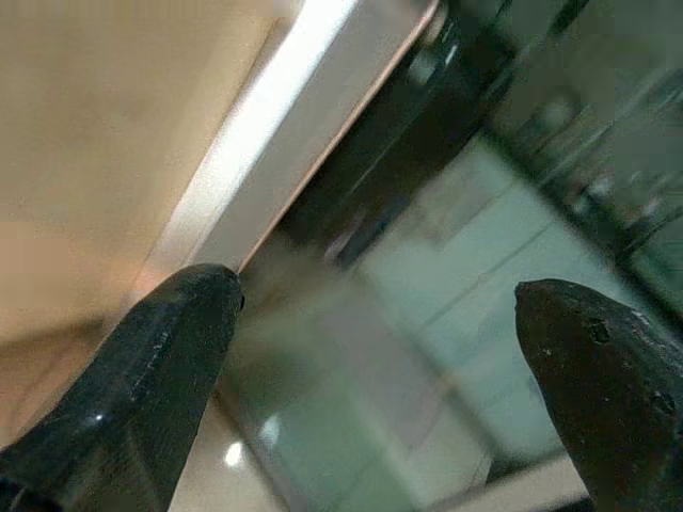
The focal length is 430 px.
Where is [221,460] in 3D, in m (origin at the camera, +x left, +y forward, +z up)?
(0.237, 0.853, -0.415)

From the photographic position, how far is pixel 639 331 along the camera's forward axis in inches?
2.73

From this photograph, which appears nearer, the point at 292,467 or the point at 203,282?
the point at 203,282

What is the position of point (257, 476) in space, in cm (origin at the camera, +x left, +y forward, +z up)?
(16.9, 86.9, -45.5)

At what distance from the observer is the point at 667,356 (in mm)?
64

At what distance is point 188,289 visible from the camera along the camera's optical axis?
0.253 ft

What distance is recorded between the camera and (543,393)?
9.3 centimetres

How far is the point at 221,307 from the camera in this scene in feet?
0.29

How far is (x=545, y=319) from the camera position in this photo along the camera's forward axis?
89mm

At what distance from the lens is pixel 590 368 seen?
2.91 inches

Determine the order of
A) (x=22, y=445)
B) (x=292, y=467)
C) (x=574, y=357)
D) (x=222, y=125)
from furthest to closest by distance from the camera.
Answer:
1. (x=292, y=467)
2. (x=222, y=125)
3. (x=574, y=357)
4. (x=22, y=445)

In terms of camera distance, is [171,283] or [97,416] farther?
[171,283]

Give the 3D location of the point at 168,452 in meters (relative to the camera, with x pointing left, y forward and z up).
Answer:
(0.027, 0.067, -0.031)

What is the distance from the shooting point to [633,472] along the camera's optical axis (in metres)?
0.07

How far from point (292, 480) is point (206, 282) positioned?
1.04 meters

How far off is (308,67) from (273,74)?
0.05 meters

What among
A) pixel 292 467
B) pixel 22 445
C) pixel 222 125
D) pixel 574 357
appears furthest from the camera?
pixel 292 467

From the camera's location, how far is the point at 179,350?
70 millimetres

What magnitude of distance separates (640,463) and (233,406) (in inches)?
38.67

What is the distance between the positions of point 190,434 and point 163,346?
0.80 inches

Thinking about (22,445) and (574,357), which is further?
(574,357)

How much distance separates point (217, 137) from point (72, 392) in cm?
58.4

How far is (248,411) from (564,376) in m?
1.03
